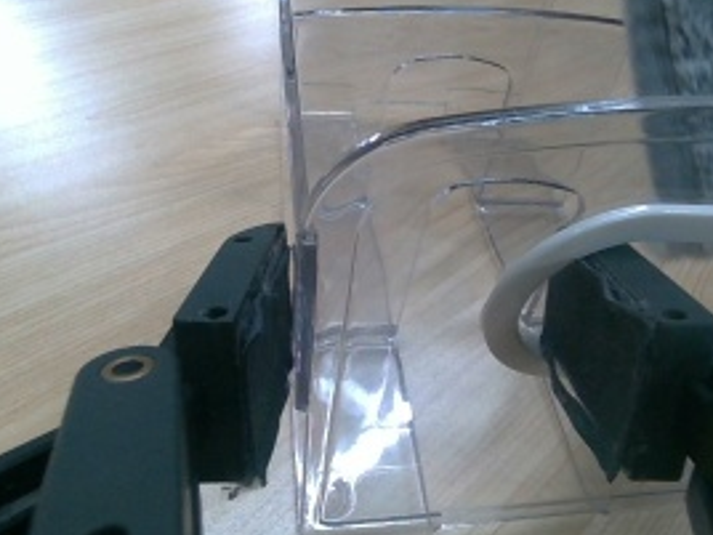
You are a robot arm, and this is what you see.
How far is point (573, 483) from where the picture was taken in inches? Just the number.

7.6

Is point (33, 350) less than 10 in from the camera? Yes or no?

yes

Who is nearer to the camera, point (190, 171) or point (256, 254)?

point (256, 254)

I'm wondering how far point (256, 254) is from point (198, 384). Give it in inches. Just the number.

1.0

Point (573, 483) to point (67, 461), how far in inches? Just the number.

7.0

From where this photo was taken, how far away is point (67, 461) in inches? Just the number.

2.4

